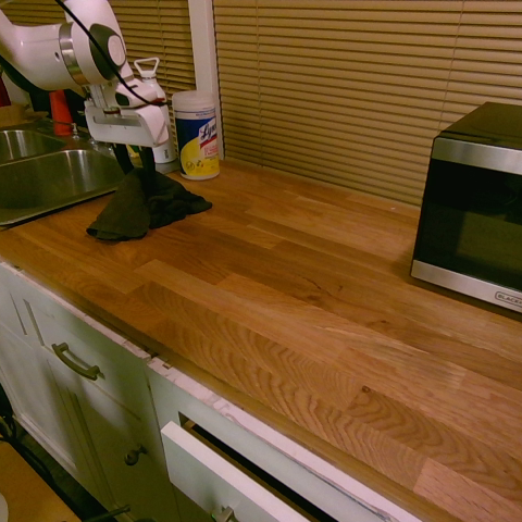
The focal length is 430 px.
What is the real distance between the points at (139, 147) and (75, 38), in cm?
22.8
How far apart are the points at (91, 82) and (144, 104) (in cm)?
10.4
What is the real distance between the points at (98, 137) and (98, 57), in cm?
25.2
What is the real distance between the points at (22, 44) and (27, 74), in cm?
4.3
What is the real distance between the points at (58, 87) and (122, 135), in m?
0.154
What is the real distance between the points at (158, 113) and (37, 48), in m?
0.210
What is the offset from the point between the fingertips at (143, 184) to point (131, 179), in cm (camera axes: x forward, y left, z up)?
-0.1, 2.5, 0.9
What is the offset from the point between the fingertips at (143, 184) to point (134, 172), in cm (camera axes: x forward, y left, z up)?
0.1, 1.9, 2.6
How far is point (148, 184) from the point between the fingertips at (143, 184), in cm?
3.5
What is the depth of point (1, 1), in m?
0.513
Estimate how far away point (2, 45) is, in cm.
62.0
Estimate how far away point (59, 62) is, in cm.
67.2
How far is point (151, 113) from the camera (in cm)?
79.6
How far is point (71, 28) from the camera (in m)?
0.664
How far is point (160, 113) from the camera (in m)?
0.811
